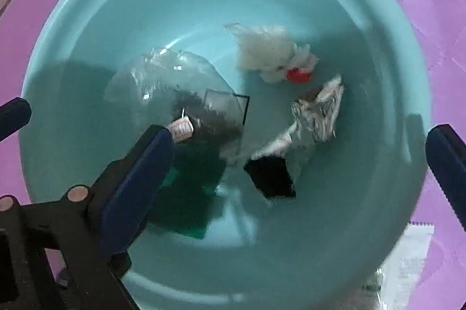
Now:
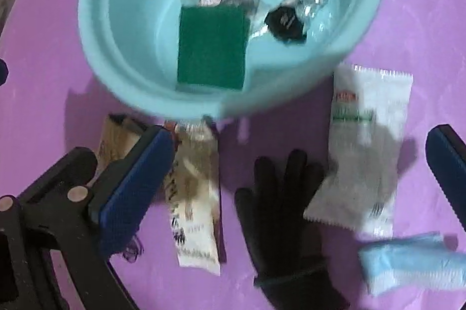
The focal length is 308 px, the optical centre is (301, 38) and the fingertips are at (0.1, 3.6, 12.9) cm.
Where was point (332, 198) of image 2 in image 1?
out of view
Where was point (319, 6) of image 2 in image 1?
[323, 146]
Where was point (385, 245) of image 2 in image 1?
out of view
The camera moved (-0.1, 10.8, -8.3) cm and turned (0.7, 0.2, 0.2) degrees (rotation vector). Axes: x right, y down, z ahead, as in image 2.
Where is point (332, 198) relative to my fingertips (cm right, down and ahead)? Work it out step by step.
Match in image 1: out of view, so can't triangulate
Depth by eye ≈ 21.0 cm
Right of the camera ≈ 2.3 cm
Down from the camera ≈ 12.2 cm
From the fingertips = (right, down, depth) - fingertips = (2.3, 12.2, 21.0) - (0.1, 3.6, 12.9) = (2.2, 8.6, 8.1) cm
Between the fingers? no
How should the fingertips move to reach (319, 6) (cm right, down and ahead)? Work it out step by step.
Match in image 1: (323, 146)
Lens distortion: small
Without the rotation = (323, 146) rotated by (-0.7, -0.2, -0.2) degrees = (322, 150)
Parallax in y = 150 - 6 = 144 px
Pixels from centre = 150 - 38 = 112 px
Depth = (focal length · move down - pixels from centre · move ahead) / parallax = (308 · 10.8 - 112 · (-8.3)) / 144 = (3326.4 - (-929.6)) / 144 = 4256 / 144 = 29.6 cm
Right of the camera = (x - centre x) · depth / focal length = (319 - 301) · 29.6 / 308 = 1.7 cm
Down from the camera = (y - centre y) · depth / focal length = (6 - 38) · 29.6 / 308 = -3.1 cm
From the fingertips = (right, down, depth) - fingertips = (1.7, -3.1, 29.6) - (0.1, 3.6, 12.9) = (1.6, -6.7, 16.7) cm
Between the fingers? no
